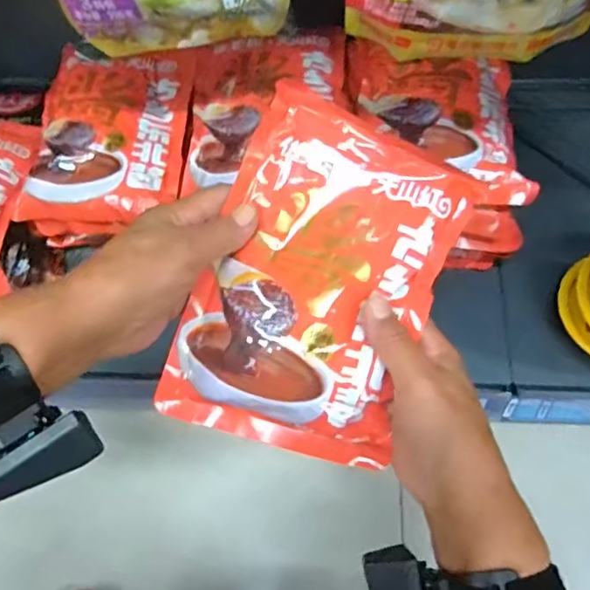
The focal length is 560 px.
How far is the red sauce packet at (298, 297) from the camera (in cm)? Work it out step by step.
Edges: (358, 117), (246, 439)
Physical size ≈ 22.7 cm
Size in the image = sqrt((358 - 246)^2 + (439 - 117)^2) = 341 px
Distance from the camera = focal length * physical size / size in the image = 560 * 22.7 / 341 = 37.3 cm
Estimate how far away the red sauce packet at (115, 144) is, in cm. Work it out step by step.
Edges: (14, 220), (193, 52)
Physical size ≈ 25.1 cm
Size in the image = sqrt((193 - 14)^2 + (220 - 52)^2) = 245 px
Distance from the camera = focal length * physical size / size in the image = 560 * 25.1 / 245 = 57.4 cm
